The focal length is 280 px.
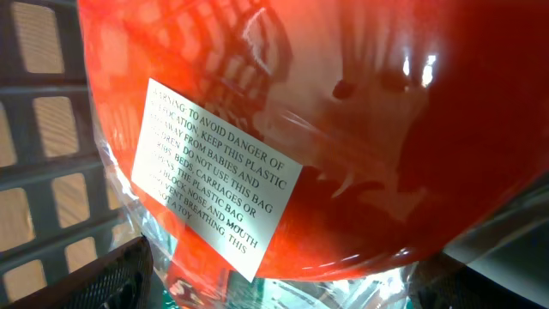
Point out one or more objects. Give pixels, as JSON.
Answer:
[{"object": "basket", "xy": [43, 129]}, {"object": "white warning label", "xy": [214, 179]}, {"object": "clear plastic bag", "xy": [344, 129]}]

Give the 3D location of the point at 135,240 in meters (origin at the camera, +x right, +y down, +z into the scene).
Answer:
(-0.045, 0.027, 0.088)

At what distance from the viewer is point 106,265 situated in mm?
72

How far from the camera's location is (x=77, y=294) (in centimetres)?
6.1

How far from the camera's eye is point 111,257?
7.5cm

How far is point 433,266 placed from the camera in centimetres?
7.7

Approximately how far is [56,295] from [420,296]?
0.094 metres

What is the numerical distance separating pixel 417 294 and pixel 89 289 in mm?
90

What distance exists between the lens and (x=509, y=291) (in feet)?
0.199

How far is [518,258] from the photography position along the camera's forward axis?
11.6 cm

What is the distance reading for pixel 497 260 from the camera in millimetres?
119

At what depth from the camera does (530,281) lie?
0.115 m

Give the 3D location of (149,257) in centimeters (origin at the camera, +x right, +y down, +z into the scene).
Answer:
(-4.4, 3.6, 9.6)
